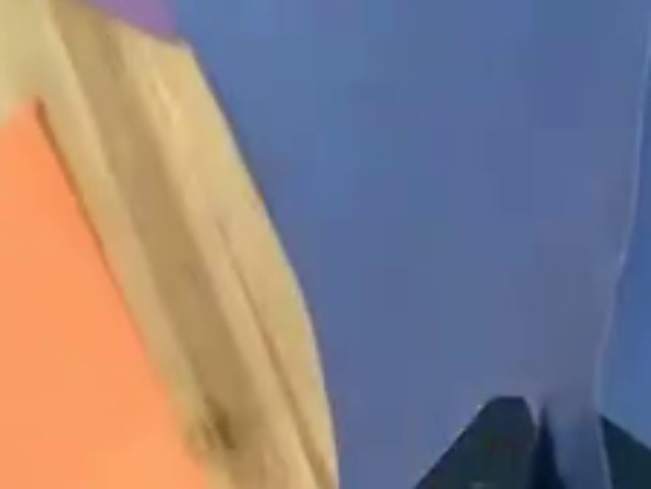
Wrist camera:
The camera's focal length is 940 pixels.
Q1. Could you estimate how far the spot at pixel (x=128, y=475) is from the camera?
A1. 400 mm

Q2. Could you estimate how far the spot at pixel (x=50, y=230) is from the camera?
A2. 405 mm

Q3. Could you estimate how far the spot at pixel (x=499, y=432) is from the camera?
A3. 90 mm

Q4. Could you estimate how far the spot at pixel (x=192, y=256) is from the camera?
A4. 353 mm

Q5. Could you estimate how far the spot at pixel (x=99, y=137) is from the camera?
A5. 375 mm

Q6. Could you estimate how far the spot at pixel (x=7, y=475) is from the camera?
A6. 460 mm

